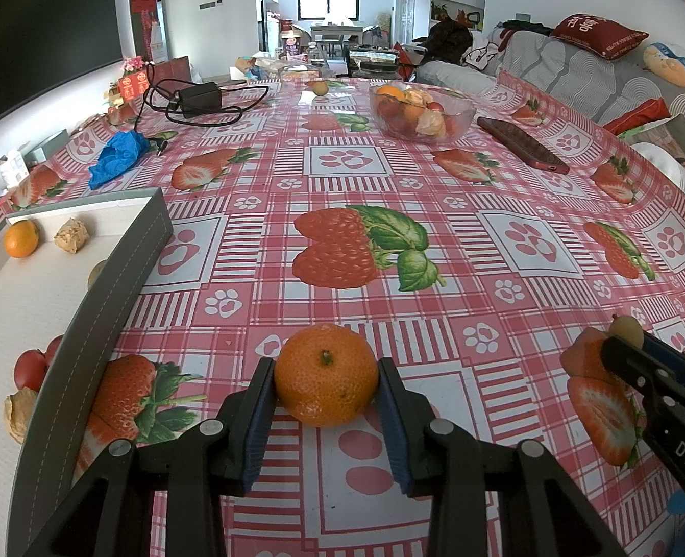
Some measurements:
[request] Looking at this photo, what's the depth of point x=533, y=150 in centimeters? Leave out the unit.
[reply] 33.1
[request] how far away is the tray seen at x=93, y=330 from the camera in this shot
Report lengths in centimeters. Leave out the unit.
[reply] 10.9
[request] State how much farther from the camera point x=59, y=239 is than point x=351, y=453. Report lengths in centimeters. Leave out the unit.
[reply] 5.5
